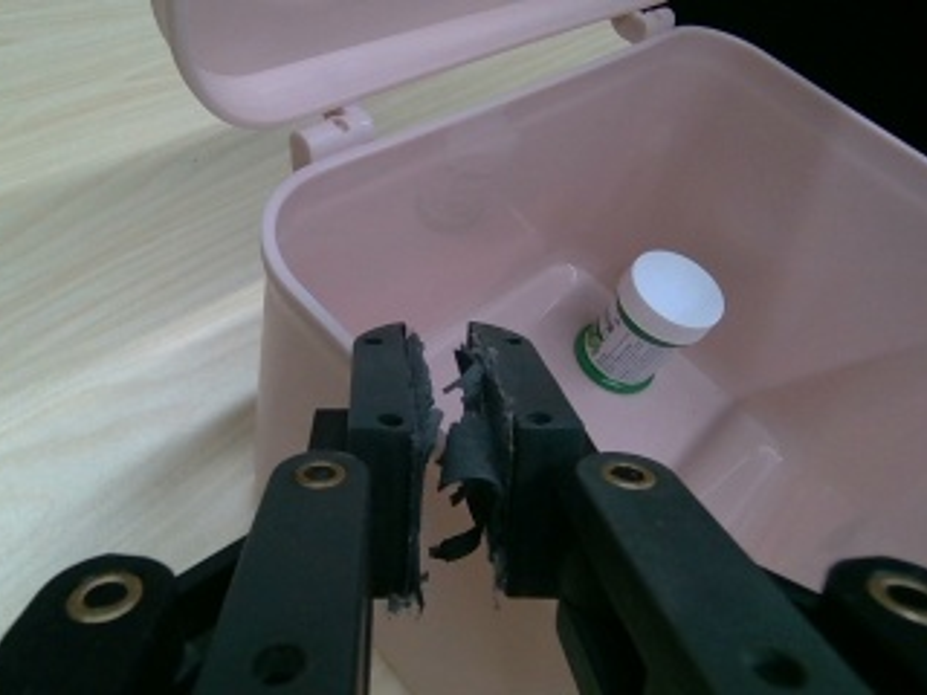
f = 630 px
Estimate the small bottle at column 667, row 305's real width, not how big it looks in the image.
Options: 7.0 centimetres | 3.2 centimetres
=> 3.2 centimetres
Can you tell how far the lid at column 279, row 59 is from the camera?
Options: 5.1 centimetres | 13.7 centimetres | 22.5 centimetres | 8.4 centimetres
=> 13.7 centimetres
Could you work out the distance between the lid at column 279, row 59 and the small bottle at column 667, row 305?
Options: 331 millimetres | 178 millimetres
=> 178 millimetres
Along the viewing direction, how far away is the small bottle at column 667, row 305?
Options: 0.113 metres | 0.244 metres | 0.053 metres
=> 0.244 metres
